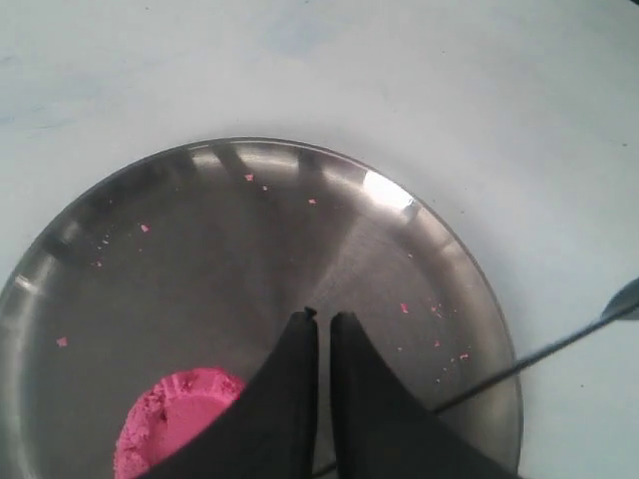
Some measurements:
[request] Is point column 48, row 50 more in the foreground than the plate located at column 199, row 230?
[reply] No.
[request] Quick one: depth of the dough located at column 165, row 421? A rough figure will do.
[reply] About 22 cm.
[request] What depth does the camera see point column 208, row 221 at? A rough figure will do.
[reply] About 29 cm.
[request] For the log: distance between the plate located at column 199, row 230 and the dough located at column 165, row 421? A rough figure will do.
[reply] About 11 cm.
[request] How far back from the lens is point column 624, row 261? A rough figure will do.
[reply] About 34 cm.
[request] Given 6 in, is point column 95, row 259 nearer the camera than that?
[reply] No.
